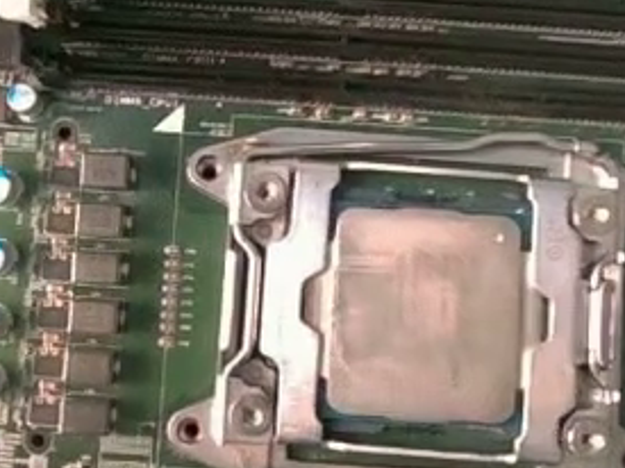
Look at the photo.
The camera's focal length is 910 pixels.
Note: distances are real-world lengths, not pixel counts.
Operator: Can you estimate how far the spot at 196,355 is from the spot at 421,46? A rough figure will do. Reply in plain English.
Robot: My estimate is 82 millimeters.
Operator: So how far away from us is the spot at 369,362 in this picture? A rough figure will do. Reply in plain English.
Robot: That's 187 millimeters.
Operator: How far away does the spot at 305,12 sit from the point where this was shot? A rough figure will do. Reply in plain English.
Robot: That's 197 millimeters.
Operator: how about the spot at 580,226, is it farther than 500 millimeters from the camera
Yes or no?
Robot: no
Operator: How far would I have to move to get from the spot at 103,92 to the spot at 580,226 in a straight line? A rough figure will do. Reply in plain English.
Robot: The distance is about 106 millimeters.
